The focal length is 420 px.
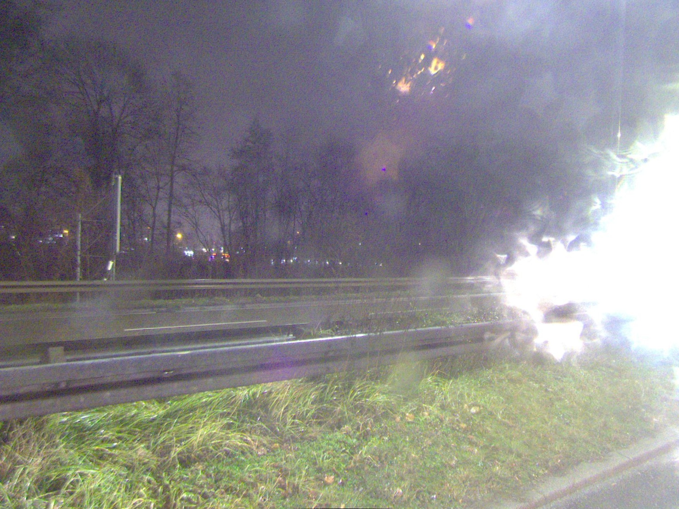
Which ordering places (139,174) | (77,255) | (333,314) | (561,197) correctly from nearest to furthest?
(333,314), (77,255), (139,174), (561,197)

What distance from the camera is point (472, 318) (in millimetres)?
4537

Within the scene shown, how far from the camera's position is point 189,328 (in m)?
8.05

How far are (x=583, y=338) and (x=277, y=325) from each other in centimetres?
547

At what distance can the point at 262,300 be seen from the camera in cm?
1384

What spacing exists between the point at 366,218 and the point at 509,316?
19.6m

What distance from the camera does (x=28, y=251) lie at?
14591 millimetres

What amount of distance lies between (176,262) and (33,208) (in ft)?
15.7

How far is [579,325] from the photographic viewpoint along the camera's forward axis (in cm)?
544

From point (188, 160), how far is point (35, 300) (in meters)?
30.1

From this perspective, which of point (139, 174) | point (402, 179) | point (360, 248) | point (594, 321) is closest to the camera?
point (594, 321)

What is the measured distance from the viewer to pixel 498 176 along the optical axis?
2502 centimetres

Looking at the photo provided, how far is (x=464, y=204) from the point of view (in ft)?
81.5

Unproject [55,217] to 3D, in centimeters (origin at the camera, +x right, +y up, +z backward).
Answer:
(-820, 102, -1222)

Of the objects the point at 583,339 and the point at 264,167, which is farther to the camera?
the point at 264,167

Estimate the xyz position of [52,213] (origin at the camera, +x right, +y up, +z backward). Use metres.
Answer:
(-9.83, 1.34, -14.50)

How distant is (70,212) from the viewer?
12.6 metres

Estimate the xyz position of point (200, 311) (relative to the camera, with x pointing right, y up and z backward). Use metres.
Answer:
(-3.67, -1.46, -11.11)

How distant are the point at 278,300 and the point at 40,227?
27.1ft

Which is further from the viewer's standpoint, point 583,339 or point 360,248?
point 360,248

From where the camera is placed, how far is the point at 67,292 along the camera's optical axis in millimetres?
13017

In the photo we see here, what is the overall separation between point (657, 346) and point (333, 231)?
56.5 feet

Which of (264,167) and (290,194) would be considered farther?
(264,167)
